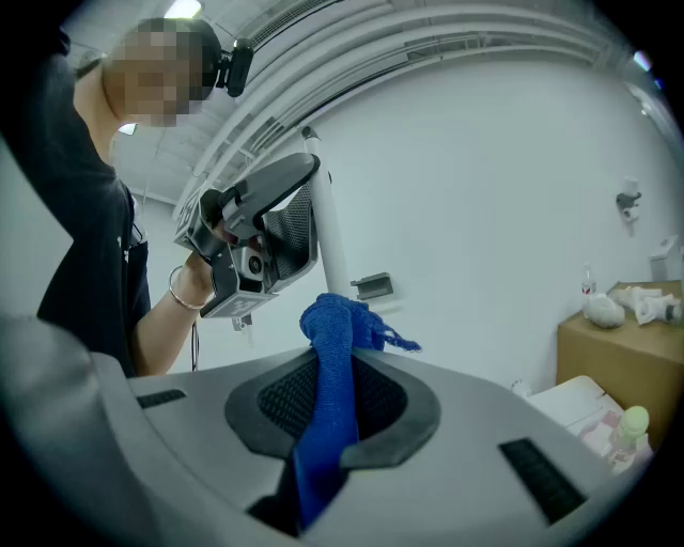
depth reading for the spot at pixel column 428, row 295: 26.3 in
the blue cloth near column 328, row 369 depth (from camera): 3.6 in
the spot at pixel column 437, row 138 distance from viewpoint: 26.9 in
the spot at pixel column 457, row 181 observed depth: 24.9 in
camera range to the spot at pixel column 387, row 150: 32.4 in
